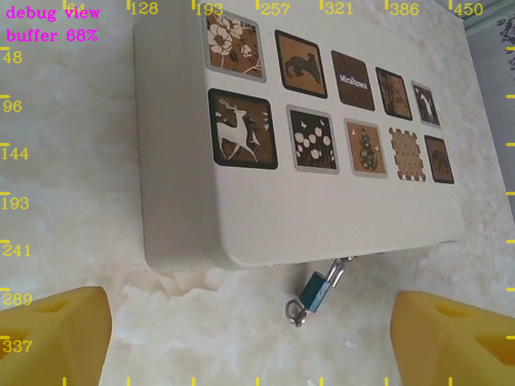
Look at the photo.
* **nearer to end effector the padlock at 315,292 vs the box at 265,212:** box
